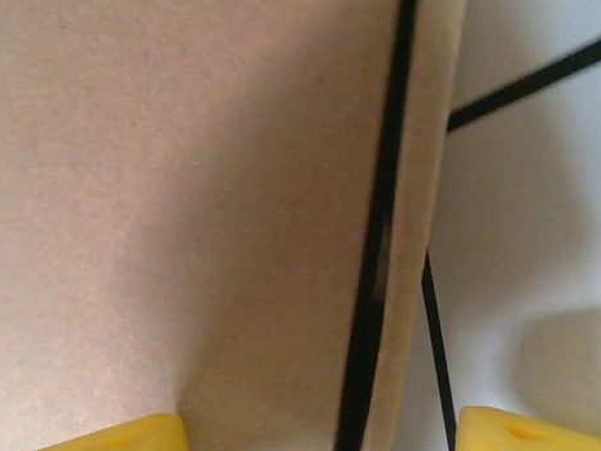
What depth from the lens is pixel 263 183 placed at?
88 millimetres

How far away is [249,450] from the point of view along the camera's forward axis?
0.096 m

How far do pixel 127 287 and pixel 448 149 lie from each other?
70 mm

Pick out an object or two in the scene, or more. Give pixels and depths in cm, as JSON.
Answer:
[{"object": "box", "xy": [127, 165], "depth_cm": 8.8}]

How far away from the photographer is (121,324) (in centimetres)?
9.1

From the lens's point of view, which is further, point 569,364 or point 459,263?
point 459,263

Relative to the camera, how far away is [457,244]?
0.108 m

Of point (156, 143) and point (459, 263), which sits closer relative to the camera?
point (156, 143)

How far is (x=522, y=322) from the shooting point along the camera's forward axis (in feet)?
0.310

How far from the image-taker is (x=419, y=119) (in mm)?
94

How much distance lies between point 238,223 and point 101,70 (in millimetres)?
34

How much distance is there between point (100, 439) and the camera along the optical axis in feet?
0.255

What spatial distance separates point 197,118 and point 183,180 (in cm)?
1.1

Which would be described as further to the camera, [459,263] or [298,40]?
[459,263]

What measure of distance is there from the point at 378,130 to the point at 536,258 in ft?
0.120

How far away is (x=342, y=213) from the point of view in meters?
0.093

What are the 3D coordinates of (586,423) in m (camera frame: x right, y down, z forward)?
(0.049, 0.034, 0.085)

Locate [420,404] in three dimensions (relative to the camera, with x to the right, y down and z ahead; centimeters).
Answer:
(2.9, 4.3, 12.2)
